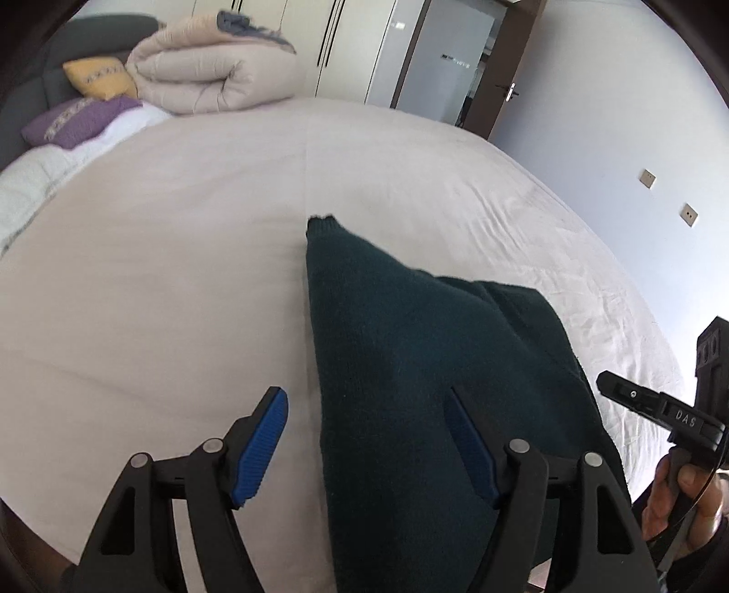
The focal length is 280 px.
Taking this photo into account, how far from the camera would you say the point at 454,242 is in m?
0.365

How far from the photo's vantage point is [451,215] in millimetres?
417

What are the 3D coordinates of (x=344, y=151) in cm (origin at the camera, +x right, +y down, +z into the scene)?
(-3.9, -33.0, 50.7)

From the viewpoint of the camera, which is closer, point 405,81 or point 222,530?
point 222,530

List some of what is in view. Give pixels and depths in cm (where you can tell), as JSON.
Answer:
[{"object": "rolled beige duvet", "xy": [205, 72]}, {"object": "white bed sheet", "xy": [182, 274], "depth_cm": 23.8}, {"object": "dark green knitted garment", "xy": [410, 365], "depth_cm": 18.5}]

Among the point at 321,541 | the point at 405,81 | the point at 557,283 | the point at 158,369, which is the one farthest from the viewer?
the point at 405,81

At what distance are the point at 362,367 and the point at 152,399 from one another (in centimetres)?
16.4

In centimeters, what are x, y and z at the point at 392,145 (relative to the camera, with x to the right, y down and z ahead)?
(6.9, -40.5, 59.5)

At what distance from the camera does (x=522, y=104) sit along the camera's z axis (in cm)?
148.8

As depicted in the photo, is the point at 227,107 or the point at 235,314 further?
the point at 227,107

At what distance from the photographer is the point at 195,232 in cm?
27.9

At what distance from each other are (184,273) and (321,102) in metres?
1.008

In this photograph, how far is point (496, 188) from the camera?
575mm

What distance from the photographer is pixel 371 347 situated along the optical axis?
0.610ft

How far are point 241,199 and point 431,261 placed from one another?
0.870ft

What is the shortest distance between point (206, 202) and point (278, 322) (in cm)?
23.3

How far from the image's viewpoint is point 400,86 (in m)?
2.122

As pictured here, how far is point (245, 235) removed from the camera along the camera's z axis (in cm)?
28.9
